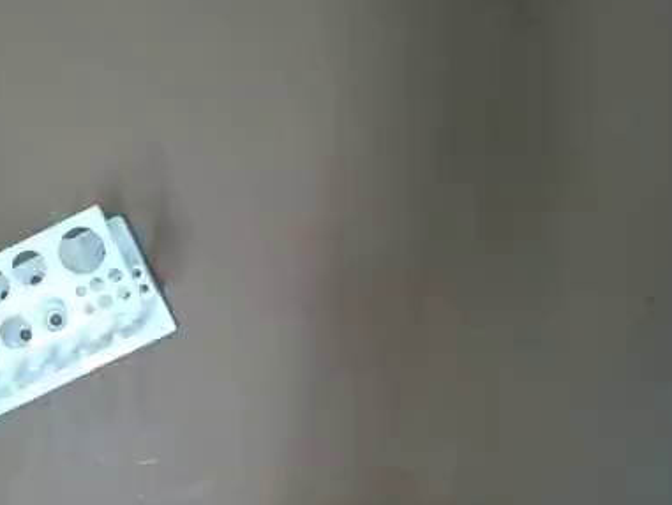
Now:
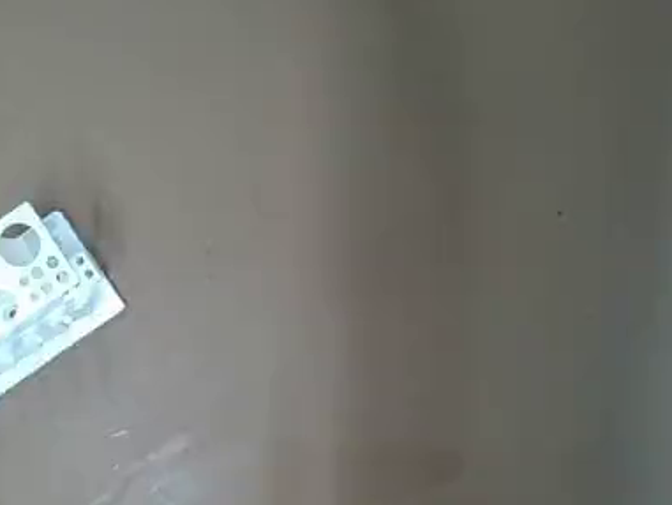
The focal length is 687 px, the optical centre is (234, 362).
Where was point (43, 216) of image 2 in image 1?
[108, 222]
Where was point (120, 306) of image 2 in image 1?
[171, 327]
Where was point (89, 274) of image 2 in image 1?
[144, 289]
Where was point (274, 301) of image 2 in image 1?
[334, 345]
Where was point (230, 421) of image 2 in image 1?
[267, 465]
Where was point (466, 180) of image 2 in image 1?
[557, 249]
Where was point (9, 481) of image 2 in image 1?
[22, 495]
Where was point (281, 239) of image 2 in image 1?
[352, 281]
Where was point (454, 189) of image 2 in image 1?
[543, 256]
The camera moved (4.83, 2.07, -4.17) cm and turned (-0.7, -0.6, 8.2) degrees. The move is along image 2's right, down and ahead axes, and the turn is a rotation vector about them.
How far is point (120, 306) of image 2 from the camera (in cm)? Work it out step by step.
Same point in image 1: (171, 327)
Lens distortion: small
Corrected for the turn = (171, 327) rotated by (0.7, 0.6, -8.2) degrees = (173, 327)
Shift in x = 173 - 120 = 53 px
Pixels from centre = 173 - 234 = -61 px
Depth = (focal length × move right - pixels from centre × move ahead) / shift = (687 × 4.83 - (-61) × (-4.17)) / 53 = (3318.21 - 254.37) / 53 = 3063.84 / 53 = 57.8 cm
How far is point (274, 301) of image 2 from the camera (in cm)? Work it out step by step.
Same point in image 1: (334, 345)
Lens distortion: small
Corrected for the turn = (334, 345) rotated by (0.7, 0.6, -8.2) degrees = (337, 322)
Shift in x = 337 - 274 = 63 px
Pixels from centre = 337 - 234 = 103 px
Depth = (focal length × move right - pixels from centre × move ahead) / shift = (687 × 4.83 - 103 × (-4.17)) / 63 = (3318.21 - (-429.51)) / 63 = 3747.72 / 63 = 59.5 cm
